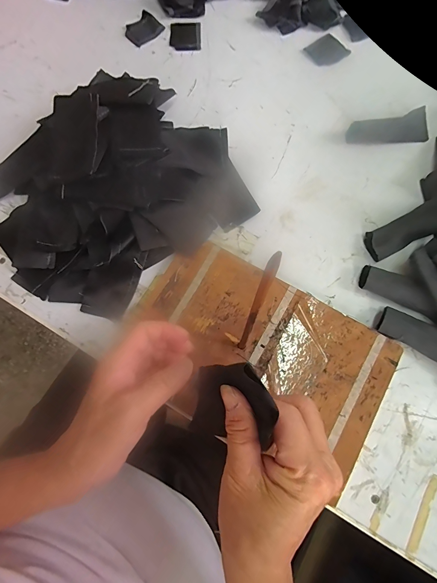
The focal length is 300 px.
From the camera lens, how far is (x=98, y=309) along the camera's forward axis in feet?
1.156

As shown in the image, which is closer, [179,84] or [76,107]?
[76,107]

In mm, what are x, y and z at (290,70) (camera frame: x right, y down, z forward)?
(108, -331, 450)

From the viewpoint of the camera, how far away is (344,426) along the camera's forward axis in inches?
12.02

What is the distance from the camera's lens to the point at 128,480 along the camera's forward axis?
29.3 centimetres

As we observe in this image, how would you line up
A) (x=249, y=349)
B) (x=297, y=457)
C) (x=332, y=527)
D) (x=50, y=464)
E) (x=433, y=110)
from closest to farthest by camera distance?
(x=297, y=457) < (x=50, y=464) < (x=249, y=349) < (x=433, y=110) < (x=332, y=527)

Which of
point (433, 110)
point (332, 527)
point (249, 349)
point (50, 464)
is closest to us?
point (50, 464)

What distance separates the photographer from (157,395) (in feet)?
0.666

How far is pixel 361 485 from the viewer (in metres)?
0.302

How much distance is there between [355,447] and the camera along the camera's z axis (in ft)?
0.987

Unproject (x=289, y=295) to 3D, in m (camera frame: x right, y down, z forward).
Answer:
(0.080, 0.004, 0.342)

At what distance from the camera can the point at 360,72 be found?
1.460ft

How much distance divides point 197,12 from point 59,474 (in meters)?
0.632

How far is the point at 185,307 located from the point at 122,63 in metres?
0.399

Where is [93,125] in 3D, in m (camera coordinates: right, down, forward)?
(-0.143, -0.190, 0.343)

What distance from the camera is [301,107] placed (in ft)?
1.415

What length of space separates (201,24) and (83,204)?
380 millimetres

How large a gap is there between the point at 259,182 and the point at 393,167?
0.584 feet

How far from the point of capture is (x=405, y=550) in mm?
285

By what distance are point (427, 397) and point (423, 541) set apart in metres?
0.133

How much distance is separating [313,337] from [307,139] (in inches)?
10.89

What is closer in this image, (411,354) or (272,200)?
(411,354)
